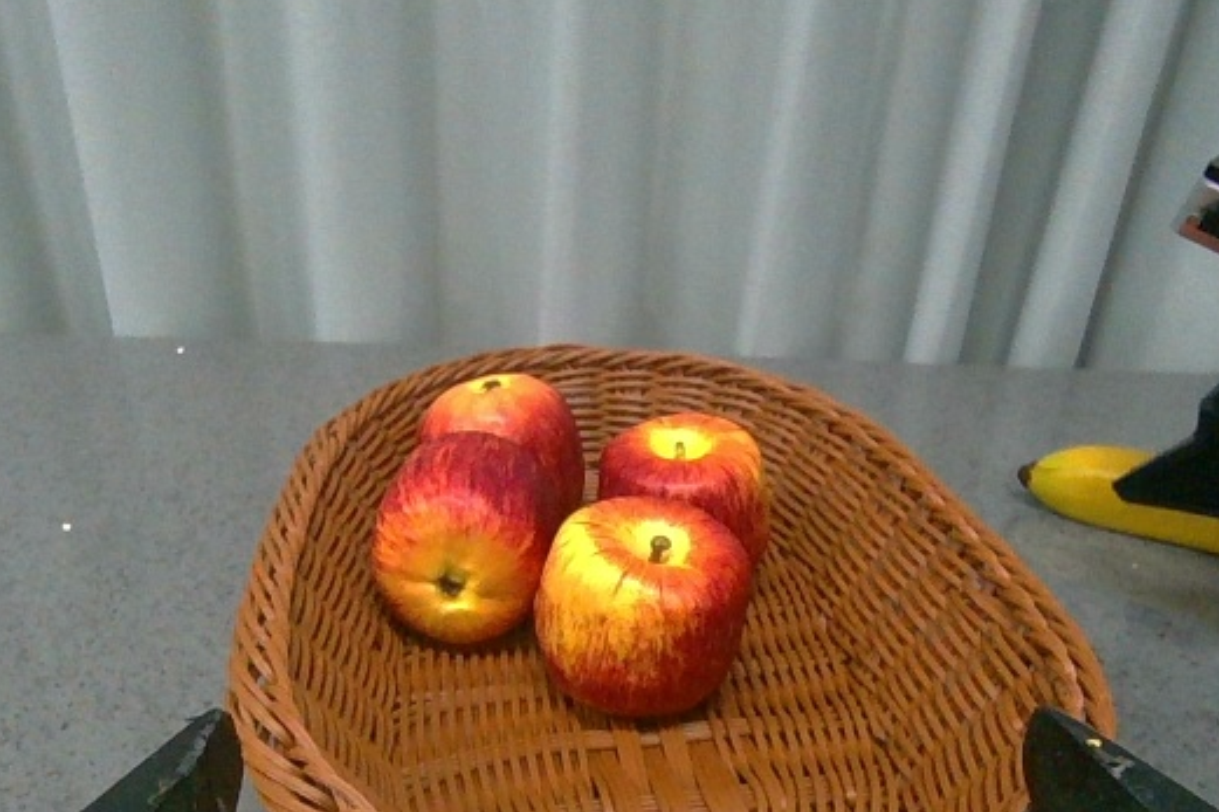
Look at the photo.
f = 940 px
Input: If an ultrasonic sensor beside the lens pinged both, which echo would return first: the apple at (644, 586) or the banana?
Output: The apple.
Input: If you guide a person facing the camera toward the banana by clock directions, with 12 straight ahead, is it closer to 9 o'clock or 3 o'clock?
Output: 9 o'clock.
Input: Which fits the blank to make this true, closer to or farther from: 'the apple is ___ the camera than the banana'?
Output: Closer to.
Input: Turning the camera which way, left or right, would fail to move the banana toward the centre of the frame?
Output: Left.
